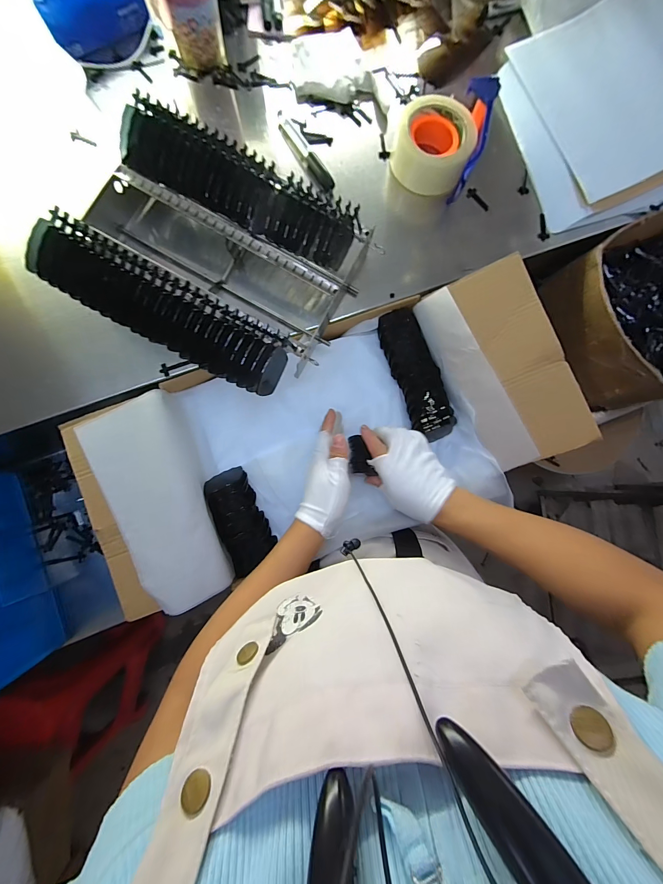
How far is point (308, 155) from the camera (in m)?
0.475
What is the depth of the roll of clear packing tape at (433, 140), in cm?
47.9
